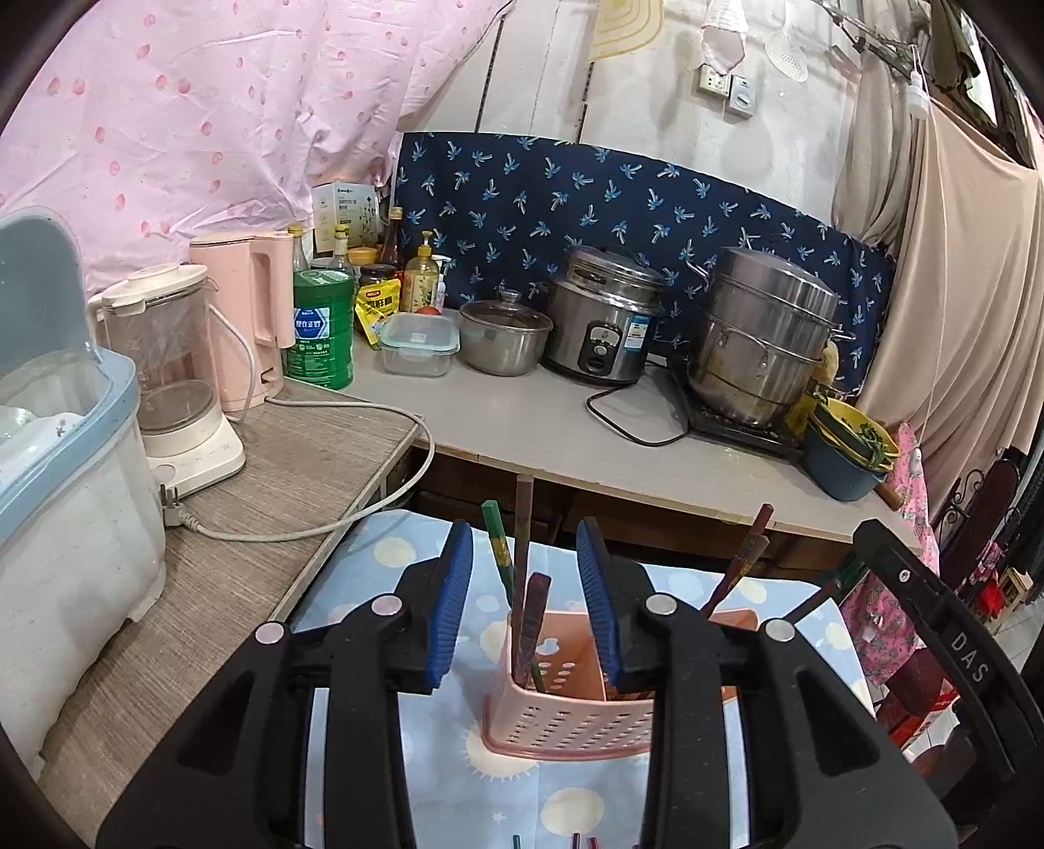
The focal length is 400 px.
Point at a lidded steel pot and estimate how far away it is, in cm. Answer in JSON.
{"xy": [506, 334], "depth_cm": 73.8}
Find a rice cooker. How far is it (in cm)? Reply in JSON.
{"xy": [604, 314], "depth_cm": 74.1}
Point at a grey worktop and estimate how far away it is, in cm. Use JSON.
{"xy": [522, 418], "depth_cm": 65.7}
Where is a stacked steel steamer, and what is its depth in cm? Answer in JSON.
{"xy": [761, 334], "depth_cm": 61.7}
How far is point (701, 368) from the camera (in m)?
0.745
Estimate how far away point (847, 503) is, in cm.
61.7
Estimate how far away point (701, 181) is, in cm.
79.5
